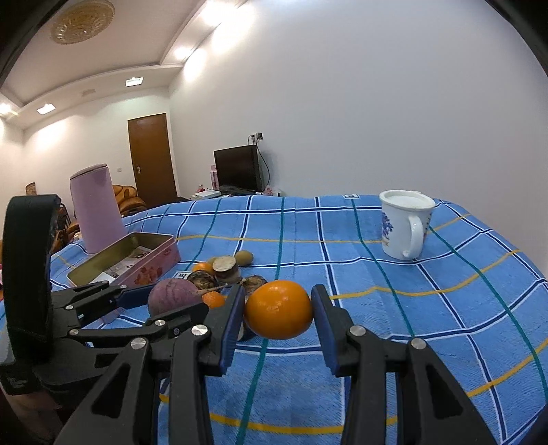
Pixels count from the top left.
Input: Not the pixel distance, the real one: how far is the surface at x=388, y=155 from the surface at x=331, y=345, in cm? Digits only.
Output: 131
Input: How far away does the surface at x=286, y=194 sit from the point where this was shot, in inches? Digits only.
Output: 72
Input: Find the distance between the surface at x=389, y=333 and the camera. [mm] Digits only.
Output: 167
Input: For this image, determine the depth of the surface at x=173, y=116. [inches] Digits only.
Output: 133
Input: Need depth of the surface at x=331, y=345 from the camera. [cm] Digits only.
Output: 7
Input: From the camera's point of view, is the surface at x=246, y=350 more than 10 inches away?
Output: nope
